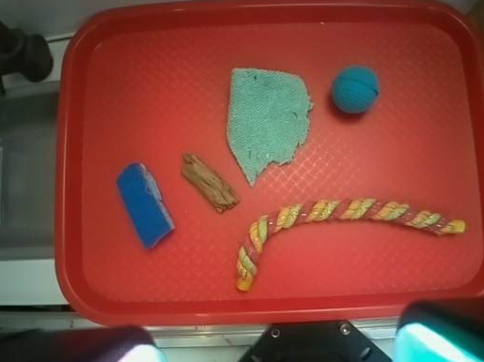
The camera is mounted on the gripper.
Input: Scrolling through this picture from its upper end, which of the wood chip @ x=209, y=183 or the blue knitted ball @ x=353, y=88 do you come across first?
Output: the blue knitted ball
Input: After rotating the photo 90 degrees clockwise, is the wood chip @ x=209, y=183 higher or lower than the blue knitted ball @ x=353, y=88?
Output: higher
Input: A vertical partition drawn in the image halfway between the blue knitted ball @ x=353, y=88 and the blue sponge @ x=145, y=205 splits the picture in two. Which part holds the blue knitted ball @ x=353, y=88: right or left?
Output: right
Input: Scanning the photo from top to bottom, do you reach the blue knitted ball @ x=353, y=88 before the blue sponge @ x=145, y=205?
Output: yes
